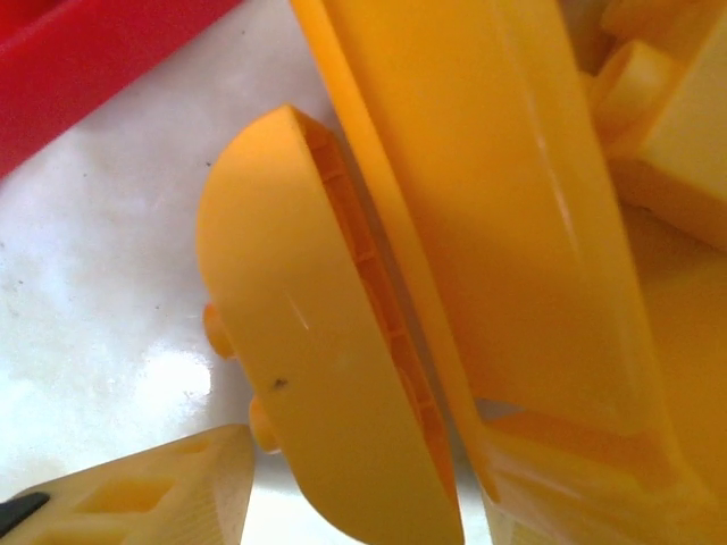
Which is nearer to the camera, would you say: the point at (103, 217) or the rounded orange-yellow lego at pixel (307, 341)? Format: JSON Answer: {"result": "rounded orange-yellow lego at pixel (307, 341)"}
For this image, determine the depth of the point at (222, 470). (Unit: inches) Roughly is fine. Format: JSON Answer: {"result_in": 3}
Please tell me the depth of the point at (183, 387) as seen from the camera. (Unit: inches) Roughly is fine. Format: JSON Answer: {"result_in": 4}
